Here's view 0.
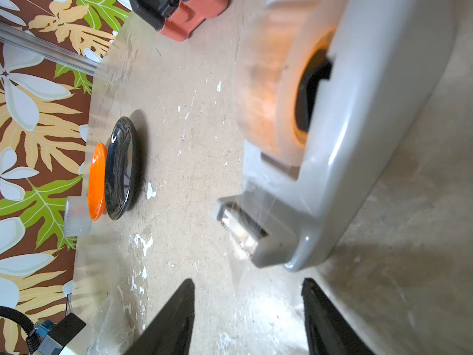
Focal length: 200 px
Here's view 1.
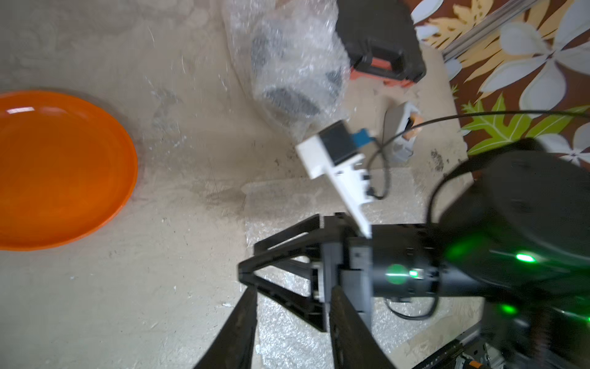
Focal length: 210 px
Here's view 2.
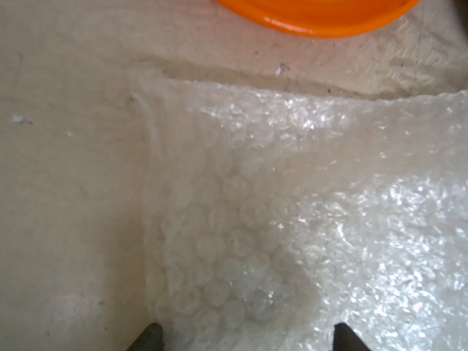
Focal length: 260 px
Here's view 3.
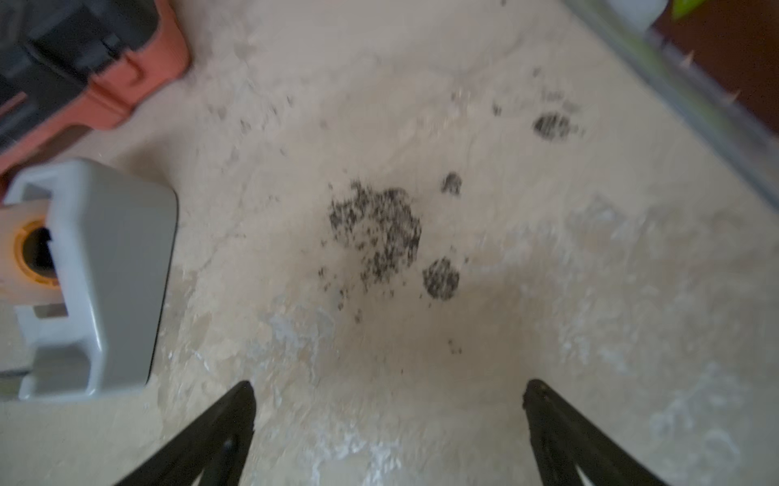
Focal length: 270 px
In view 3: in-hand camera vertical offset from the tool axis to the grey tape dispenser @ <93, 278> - up: 0.013 m
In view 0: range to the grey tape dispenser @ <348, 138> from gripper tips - 0.077 m
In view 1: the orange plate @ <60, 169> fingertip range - 0.280 m
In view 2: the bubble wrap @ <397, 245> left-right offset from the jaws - right: 0.072 m
